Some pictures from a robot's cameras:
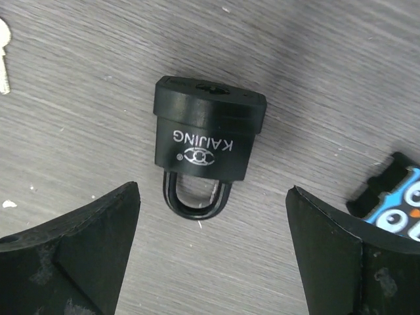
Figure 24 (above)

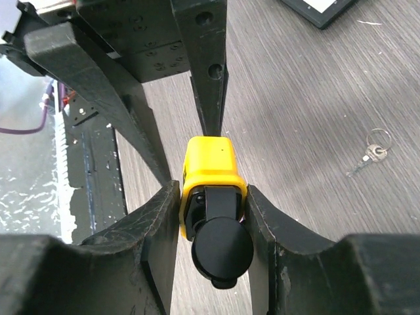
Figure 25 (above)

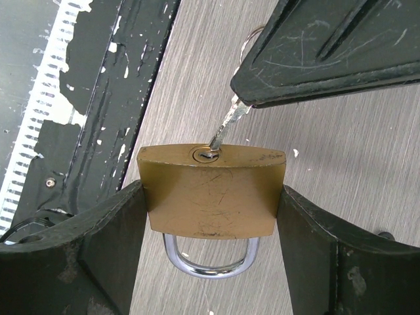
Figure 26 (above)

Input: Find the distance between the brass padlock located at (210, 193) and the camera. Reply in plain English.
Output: About 130 millimetres from the camera.
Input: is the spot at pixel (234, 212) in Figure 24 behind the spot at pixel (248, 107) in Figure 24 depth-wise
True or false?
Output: true
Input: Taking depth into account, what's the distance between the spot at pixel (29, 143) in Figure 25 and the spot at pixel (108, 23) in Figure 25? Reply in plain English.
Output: About 521 millimetres apart.
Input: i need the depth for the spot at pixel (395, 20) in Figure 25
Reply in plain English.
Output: The camera is 301 millimetres from the spot at pixel (395, 20) in Figure 25.
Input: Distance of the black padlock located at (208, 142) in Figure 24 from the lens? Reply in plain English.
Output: 147 millimetres or so.
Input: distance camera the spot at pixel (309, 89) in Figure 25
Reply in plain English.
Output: It's about 326 millimetres away.
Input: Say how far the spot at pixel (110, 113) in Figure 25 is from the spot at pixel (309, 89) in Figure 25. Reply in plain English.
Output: 247 millimetres
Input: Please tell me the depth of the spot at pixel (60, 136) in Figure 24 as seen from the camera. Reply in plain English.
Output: About 186 millimetres from the camera.
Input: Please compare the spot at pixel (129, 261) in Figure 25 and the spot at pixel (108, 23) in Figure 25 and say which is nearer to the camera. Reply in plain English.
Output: The spot at pixel (129, 261) in Figure 25 is in front.
